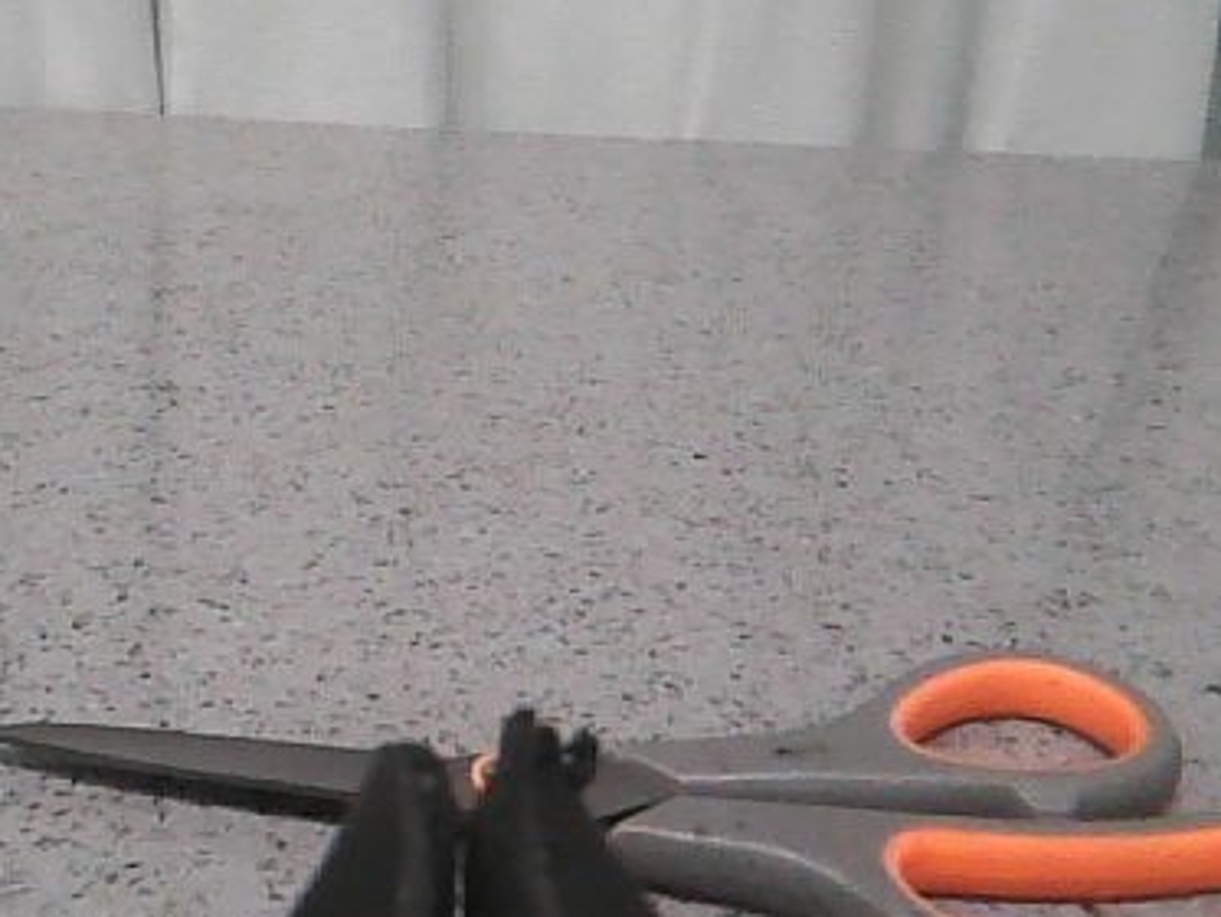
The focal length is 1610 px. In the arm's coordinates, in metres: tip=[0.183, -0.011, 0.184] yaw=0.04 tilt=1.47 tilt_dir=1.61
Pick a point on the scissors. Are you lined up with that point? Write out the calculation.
Scissors: pixel (839, 826)
Where the gripper would land if lowered vertically: below the picture
Offset right in the picture ≈ 0.061 m
Offset up in the picture ≈ 0.096 m
Picture right, in the arm's axes = (cos(yaw), sin(yaw)) = (cos(0.04), sin(0.04)) = (0.999, 0.040)
Picture up, in the arm's axes = (-sin(yaw), cos(yaw)) = (-0.040, 0.999)
Move = offset right × picture right + offset up × picture up = 0.061 × (0.999, 0.040) + 0.096 × (-0.040, 0.999) = (0.057, 0.098) m
New position = tip + move = (0.183, -0.011) + (0.057, 0.098) = (0.240, 0.087) m
Length of the move = √(0.057² + 0.098²) = 0.113 m
Lined up (within 0.02 m)? 0.113 ≥ 0.02, so no
